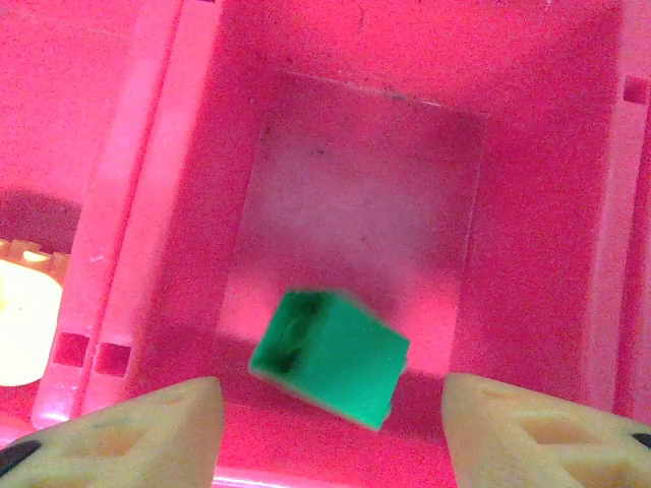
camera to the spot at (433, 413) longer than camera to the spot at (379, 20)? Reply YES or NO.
YES.

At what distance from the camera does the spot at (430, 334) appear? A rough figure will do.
7 in.

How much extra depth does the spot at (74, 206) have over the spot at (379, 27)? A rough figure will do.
1 in.

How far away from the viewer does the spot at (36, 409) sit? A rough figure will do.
3 in.

